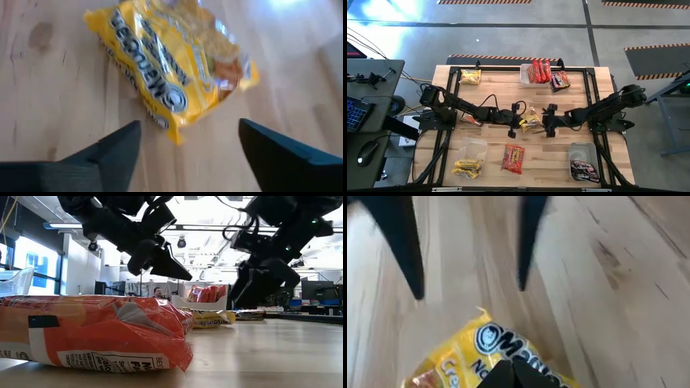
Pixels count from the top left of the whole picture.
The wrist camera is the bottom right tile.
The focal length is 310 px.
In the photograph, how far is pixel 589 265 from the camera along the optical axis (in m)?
0.250

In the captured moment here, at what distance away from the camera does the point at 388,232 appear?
17.9cm

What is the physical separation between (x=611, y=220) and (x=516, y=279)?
0.301 ft

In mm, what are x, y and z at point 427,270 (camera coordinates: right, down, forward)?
(-91, -22, 309)

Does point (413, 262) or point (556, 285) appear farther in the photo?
point (556, 285)

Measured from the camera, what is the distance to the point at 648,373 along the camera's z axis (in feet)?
0.611

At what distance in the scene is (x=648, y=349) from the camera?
0.195m

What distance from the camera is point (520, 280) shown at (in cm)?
19.6

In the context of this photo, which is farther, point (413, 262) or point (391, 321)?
point (391, 321)

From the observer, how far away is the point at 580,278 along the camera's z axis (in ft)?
0.803

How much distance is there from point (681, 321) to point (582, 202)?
0.477ft

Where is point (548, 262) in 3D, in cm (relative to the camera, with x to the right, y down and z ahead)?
(2.4, -2.4, 26.5)

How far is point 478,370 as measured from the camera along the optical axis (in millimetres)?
185

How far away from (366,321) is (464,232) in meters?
0.133

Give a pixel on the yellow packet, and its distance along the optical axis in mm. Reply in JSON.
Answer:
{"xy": [464, 385], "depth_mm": 181}

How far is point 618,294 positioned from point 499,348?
95mm

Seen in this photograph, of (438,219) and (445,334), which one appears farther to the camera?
(438,219)

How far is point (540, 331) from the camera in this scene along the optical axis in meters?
0.225
